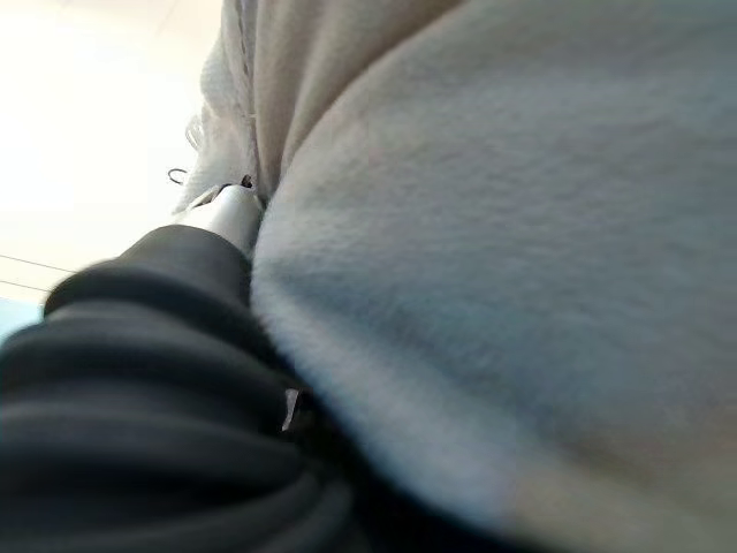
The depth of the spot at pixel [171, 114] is 1.33 m.
